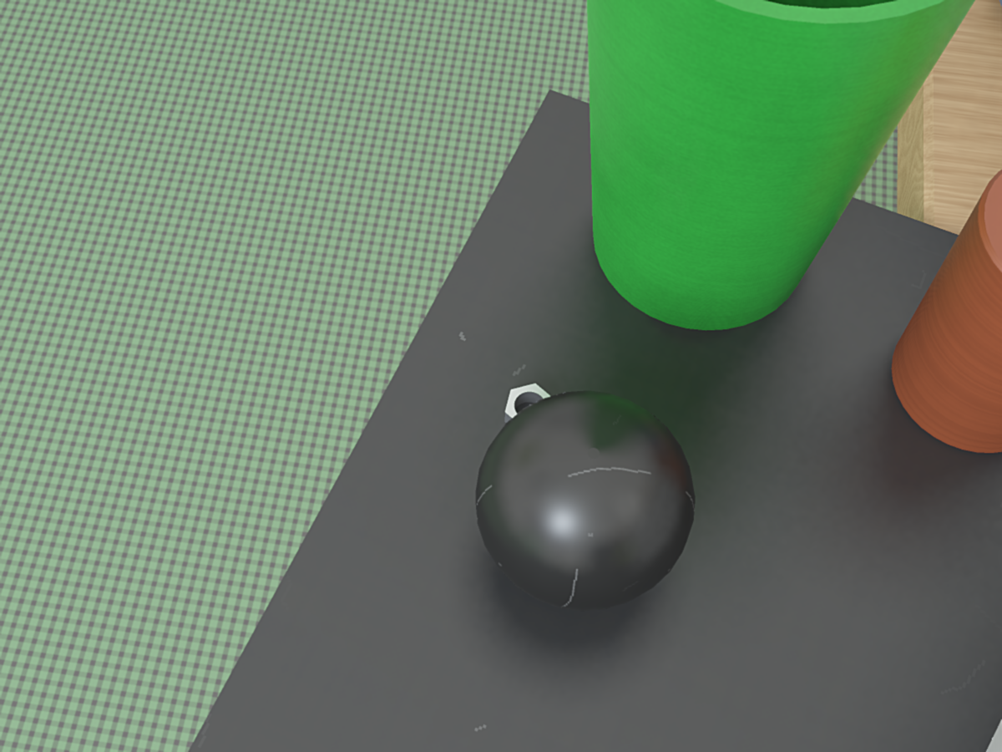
So how far is the ball at (584,500) from the spot at (756,282)?
a. 11.9 cm
b. 19.2 cm
c. 7.3 cm
c
So how far is the spot at (89,2) from the spot at (803,245)?
a. 248.2 cm
b. 100.8 cm
c. 64.3 cm
d. 158.2 cm
b
So how far is the spot at (441,582) from the spot at (697,28)?
a. 43.8 cm
b. 23.4 cm
c. 12.4 cm
c
So how far is the spot at (633,624) from the spot at (966,593)?
a. 13.6 cm
b. 3.6 cm
c. 7.0 cm
d. 26.6 cm
c
